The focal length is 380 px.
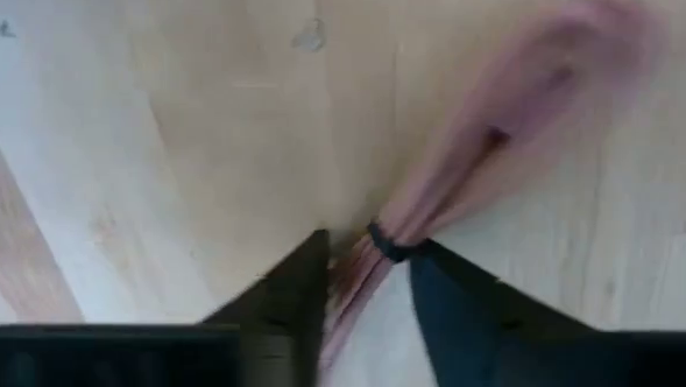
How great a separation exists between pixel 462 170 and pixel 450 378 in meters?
0.045

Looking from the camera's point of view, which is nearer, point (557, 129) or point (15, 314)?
point (557, 129)

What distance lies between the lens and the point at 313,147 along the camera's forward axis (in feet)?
0.294

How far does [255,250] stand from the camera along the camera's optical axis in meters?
0.101

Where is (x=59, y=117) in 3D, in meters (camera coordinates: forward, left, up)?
(0.088, 0.068, 0.018)

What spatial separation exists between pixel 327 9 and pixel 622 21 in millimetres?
59

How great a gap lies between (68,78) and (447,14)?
0.085 metres

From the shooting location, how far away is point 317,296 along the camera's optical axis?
3.13 inches

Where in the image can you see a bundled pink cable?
(472, 169)

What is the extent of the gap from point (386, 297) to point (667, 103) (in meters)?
0.079

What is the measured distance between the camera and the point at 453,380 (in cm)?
7.8

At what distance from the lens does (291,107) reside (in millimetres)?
86

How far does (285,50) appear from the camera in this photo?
81 mm

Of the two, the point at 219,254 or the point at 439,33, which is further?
the point at 219,254

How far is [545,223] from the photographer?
9.4 centimetres

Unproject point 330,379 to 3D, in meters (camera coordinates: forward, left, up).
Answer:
(0.120, 0.004, -0.059)

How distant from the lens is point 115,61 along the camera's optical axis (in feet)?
0.272
